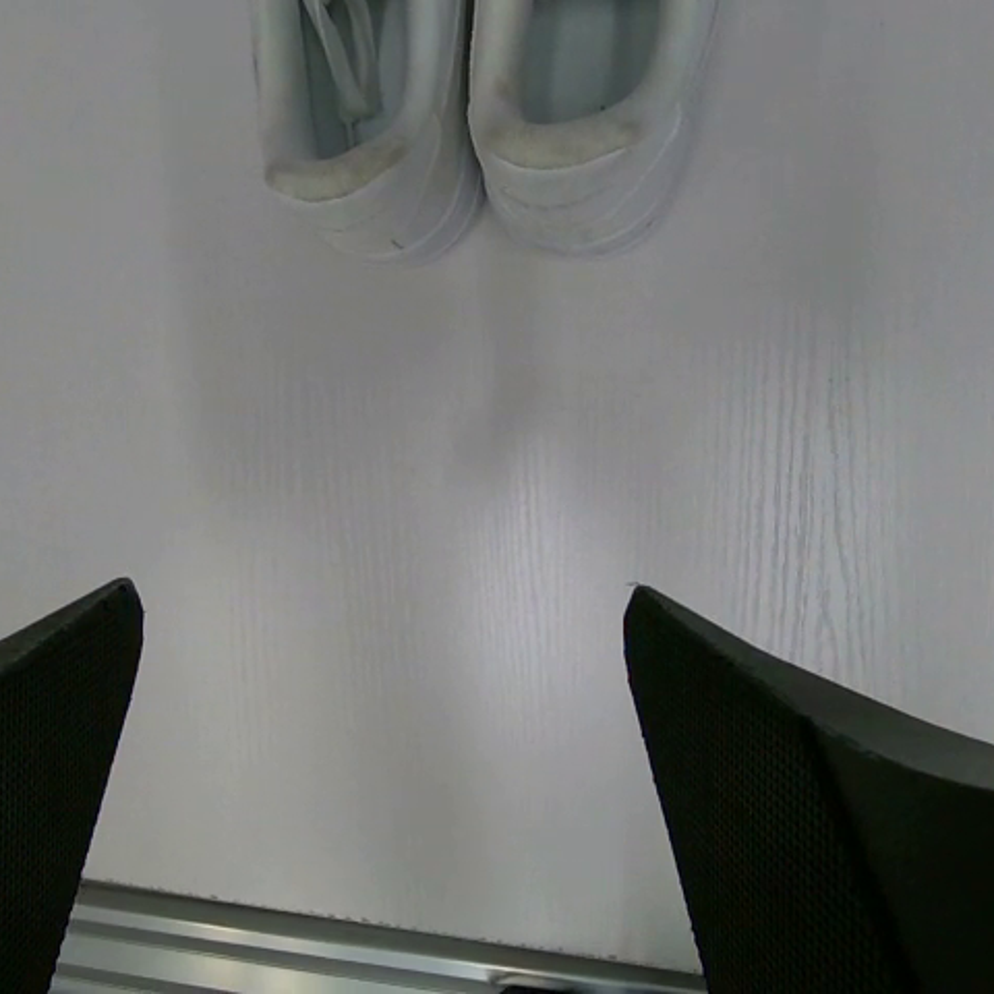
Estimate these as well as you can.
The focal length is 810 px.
Which way is the sneaker near <361, 77>, left or right of the gripper jaws?
A: right
B: left
B

Along the line the hand is pointing, how far ahead of the fingertips does the sneaker near <361, 77> lie?
A: 0.13 meters
B: 0.23 meters
C: 0.40 meters
B

